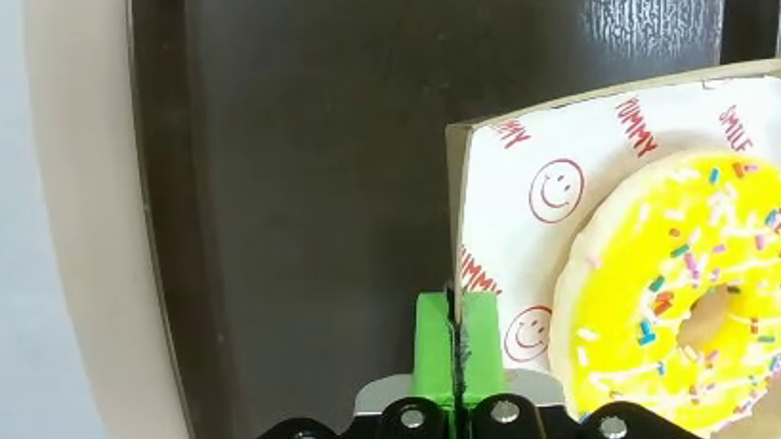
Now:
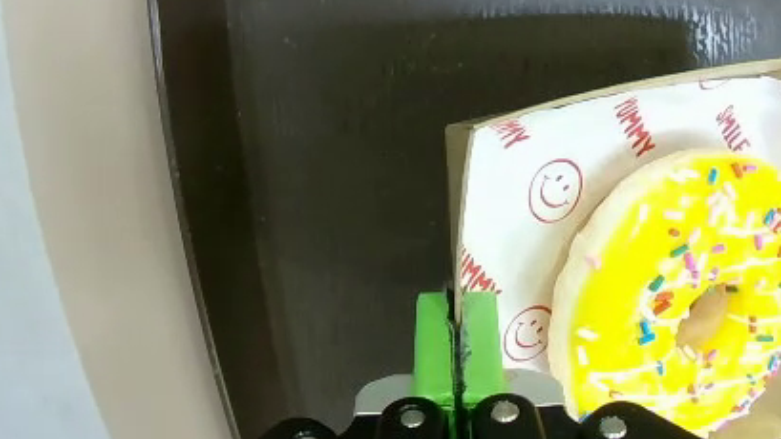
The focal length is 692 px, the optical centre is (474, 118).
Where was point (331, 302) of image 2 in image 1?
[241, 169]
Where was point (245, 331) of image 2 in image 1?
[170, 185]
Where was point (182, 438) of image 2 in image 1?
[114, 285]
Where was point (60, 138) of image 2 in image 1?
[46, 23]
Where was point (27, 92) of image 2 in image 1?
out of view
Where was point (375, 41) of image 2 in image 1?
out of view
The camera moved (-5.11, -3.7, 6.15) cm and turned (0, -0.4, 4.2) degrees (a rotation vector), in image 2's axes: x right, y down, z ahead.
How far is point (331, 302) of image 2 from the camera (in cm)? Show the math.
In image 1: (241, 169)
Lens distortion: too large to triangulate
Depth by eye ≈ 25.0 cm
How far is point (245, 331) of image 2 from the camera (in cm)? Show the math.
In image 1: (170, 185)
Lens distortion: too large to triangulate
Depth by eye ≈ 23.7 cm
